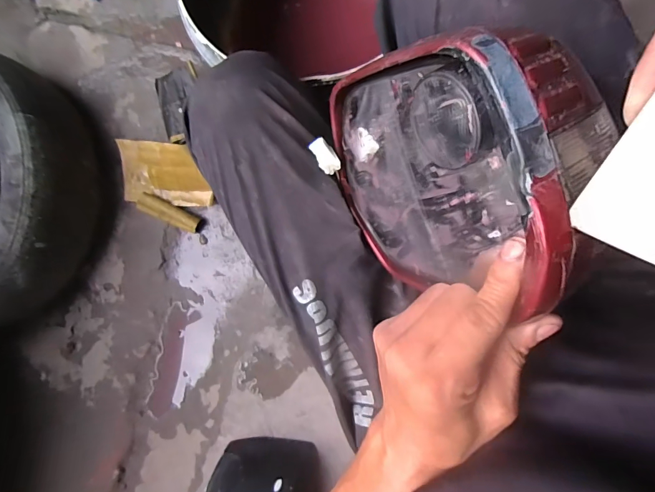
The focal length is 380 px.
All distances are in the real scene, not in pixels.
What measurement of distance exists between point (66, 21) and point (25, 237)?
550 mm

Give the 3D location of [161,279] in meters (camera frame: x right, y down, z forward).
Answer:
(-0.369, 0.074, 0.822)

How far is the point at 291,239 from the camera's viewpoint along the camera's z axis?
1.107ft

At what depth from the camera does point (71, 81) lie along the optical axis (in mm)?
832

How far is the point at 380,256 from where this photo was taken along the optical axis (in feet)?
1.16

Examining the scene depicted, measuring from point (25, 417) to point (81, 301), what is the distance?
0.41 meters

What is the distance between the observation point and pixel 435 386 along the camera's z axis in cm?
20.1

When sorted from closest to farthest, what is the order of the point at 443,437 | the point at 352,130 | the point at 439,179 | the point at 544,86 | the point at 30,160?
the point at 544,86, the point at 443,437, the point at 439,179, the point at 352,130, the point at 30,160

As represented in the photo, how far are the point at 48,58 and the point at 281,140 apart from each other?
0.87 m

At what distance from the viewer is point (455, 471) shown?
234 mm

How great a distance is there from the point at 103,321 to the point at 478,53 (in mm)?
917

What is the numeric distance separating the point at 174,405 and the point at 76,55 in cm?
82.9

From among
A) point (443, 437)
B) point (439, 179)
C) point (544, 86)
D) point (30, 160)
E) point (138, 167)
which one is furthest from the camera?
point (138, 167)

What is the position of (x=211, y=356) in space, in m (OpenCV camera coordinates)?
(-0.255, 0.243, 0.819)

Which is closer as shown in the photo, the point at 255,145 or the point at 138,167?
the point at 255,145

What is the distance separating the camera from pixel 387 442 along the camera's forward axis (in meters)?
0.26

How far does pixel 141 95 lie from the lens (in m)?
0.82

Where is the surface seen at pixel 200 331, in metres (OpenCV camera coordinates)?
(-0.278, 0.187, 0.812)

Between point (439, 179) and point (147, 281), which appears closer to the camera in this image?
point (439, 179)

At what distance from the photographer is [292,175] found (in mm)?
332

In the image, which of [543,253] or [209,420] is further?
[209,420]

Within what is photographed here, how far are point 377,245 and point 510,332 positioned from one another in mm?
148

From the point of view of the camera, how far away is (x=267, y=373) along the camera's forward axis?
2.636 feet
